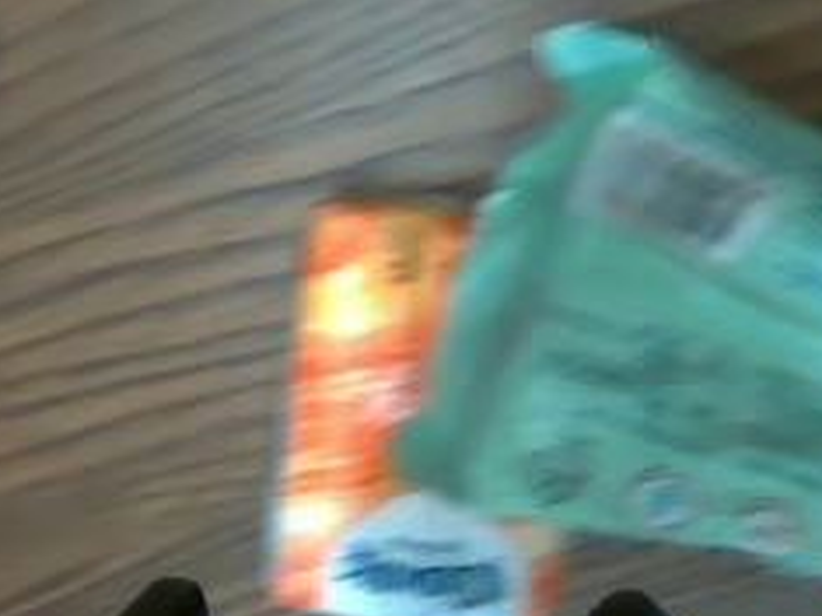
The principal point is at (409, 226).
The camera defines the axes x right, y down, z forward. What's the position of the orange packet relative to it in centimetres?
(-0.3, 5.8, 20.0)
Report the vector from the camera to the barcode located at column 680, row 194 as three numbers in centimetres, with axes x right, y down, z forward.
(4.1, -0.5, 17.3)
